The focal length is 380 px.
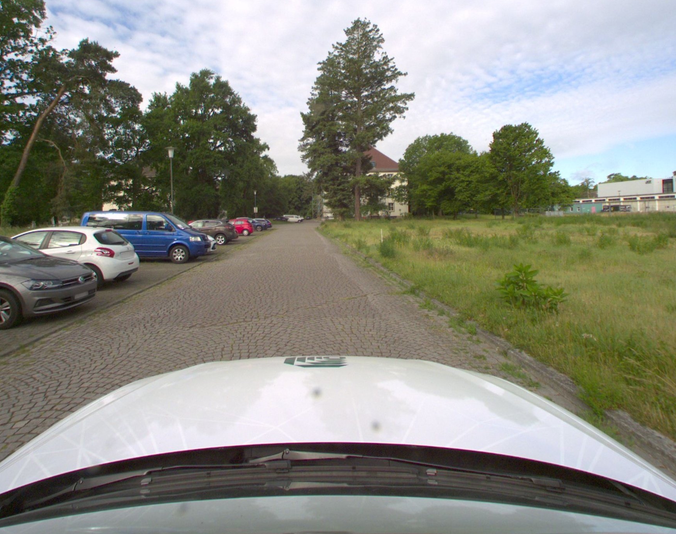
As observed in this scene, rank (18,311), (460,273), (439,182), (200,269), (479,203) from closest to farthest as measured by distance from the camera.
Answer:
1. (18,311)
2. (460,273)
3. (200,269)
4. (479,203)
5. (439,182)

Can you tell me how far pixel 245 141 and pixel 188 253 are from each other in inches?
2367

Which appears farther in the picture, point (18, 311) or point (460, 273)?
point (460, 273)

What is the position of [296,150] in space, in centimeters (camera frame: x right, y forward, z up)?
(-662, 5691, 1795)

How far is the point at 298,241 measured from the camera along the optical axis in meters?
23.5

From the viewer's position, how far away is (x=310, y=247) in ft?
62.1

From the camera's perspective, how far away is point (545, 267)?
400 inches

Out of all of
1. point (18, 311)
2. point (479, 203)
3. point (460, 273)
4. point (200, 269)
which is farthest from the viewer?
point (479, 203)

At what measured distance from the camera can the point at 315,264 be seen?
39.4ft

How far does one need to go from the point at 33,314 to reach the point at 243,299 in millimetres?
3330

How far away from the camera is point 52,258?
6650 millimetres

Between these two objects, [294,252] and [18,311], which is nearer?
[18,311]

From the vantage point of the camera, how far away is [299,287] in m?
8.19

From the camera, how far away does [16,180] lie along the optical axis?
106 feet

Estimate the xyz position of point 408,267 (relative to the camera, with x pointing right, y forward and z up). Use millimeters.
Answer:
(1709, 9629, 7)

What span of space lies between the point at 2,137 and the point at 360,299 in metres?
43.4

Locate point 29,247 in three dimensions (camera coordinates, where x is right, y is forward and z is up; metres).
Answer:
(-5.98, 6.88, 0.35)

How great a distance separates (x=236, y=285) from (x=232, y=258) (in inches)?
281

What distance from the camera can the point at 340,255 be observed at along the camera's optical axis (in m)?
15.6

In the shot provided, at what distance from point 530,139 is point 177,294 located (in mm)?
44613

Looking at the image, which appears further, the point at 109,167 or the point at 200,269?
the point at 109,167

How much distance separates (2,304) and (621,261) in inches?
537

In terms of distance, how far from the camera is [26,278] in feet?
18.4
